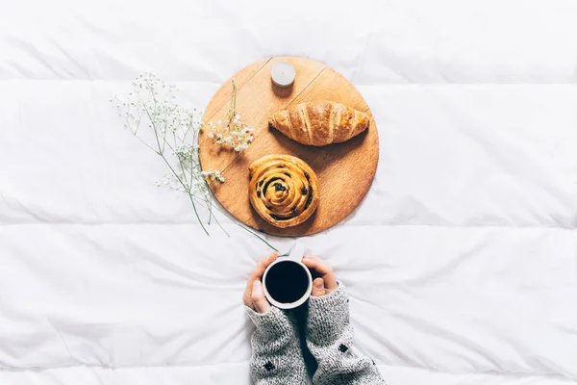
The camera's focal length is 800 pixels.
### In this image, is the white ceramic cup at (x=299, y=299) narrower than 0.045 metres?
No

### Going by actual dimensions, which is the bigger object here, the white flower cluster at (x=180, y=141) or the golden baked croissant at (x=320, y=122)?
The white flower cluster

### How about the round wooden serving board at (x=326, y=161), does it exceed 0.42 metres across?
No

### What is the true 3D distance from the white ceramic cup at (x=299, y=299) to the white flower cluster at (x=180, y=141)?
About 0.31 metres

### what's the real distance the golden baked croissant at (x=320, y=122) to the round wooden serving board at (x=326, y=161)
About 0.07 metres

